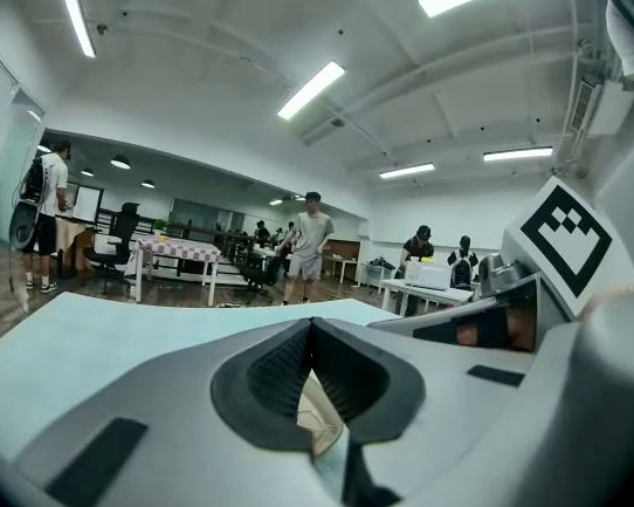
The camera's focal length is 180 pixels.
(1) Checking: how far is the spot at pixel (280, 114) from my camera right now in feet? Leave out the unit.
Solution: 6.5
(2) What's the camera depth reading for the spot at pixel (197, 162) in feet? Leave out the unit.
Solution: 7.8
(3) Okay, the spot at pixel (372, 204) versus the spot at pixel (271, 294): which one's closer to the camera?
Solution: spot at pixel (271, 294)
(4) How far back from the lens is the spot at pixel (386, 234) in feet? Leave out the unit.
Solution: 15.9
(5) Depth reading at the spot at pixel (153, 275) in feet? Leave out the unit.
Solution: 7.1
(6) Tell me the distance from the camera to the spot at pixel (201, 212). Give it in feet. Leave out the unit.
Solution: 14.4
